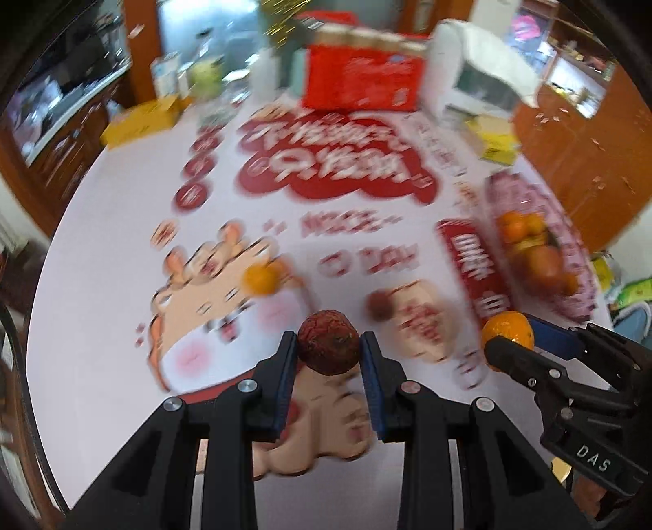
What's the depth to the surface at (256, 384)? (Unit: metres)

0.078 m

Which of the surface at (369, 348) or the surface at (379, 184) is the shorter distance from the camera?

The surface at (369, 348)

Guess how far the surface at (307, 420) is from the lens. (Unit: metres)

0.190 m

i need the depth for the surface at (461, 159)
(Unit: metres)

0.421 m

